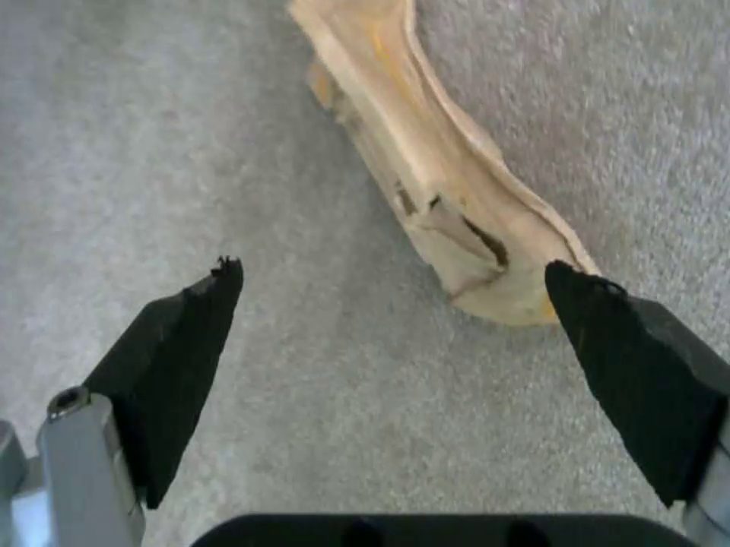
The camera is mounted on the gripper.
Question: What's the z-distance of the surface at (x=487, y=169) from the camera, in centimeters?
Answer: Maybe 18.0 cm.

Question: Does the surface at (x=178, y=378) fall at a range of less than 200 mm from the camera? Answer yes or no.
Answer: Yes

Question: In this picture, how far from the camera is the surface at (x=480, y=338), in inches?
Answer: Around 8.3 in.

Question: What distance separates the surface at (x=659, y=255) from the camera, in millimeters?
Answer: It's roughly 195 mm from the lens.

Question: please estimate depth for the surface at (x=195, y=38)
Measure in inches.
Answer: The camera is 9.7 in from the surface at (x=195, y=38).

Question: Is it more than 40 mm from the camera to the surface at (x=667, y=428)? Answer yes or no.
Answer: Yes

